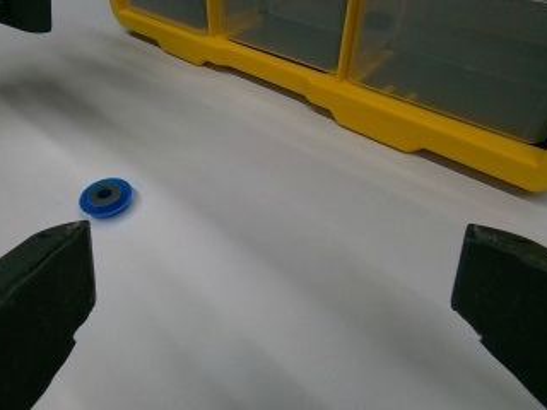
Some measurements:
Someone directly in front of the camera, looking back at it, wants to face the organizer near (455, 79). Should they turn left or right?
left
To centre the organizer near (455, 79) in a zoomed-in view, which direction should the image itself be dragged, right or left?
left
